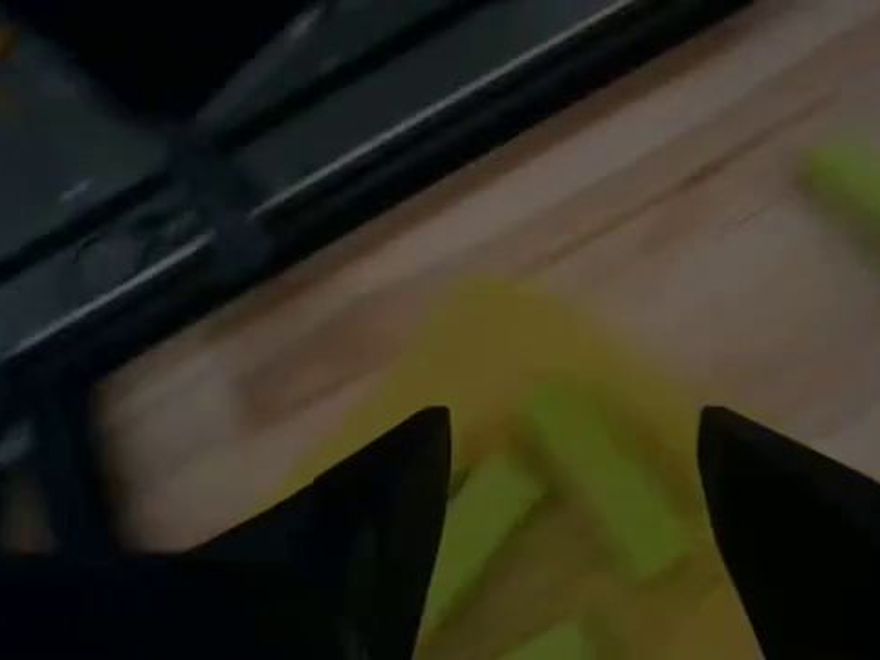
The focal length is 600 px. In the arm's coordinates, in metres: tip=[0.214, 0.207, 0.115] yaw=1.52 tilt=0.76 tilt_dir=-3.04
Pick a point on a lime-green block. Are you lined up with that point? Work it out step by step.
Lime-green block: at (618, 488)
Where the gripper would land if it went straight down: (595, 506)
Gap right in the picture ≈ 0.009 m
Gap up in the picture ≈ 0.006 m
Picture right, in the arm's axes = (cos(yaw), sin(yaw)) = (cos(1.52), sin(1.52)) = (0.051, 0.999)
Picture up, in the arm's axes = (-sin(yaw), cos(yaw)) = (-0.999, 0.051)
Move = gap right × picture right + gap up × picture up = 0.009 × (0.051, 0.999) + 0.006 × (-0.999, 0.051) = (-0.006, 0.009) m
Goal = tip + move = (0.214, 0.207) + (-0.006, 0.009) = (0.208, 0.216) m
Length of the move = √((-0.006)² + 0.009²) = 0.011 m
Lined up (within 0.02 m)? 0.011 < 0.02, so yes
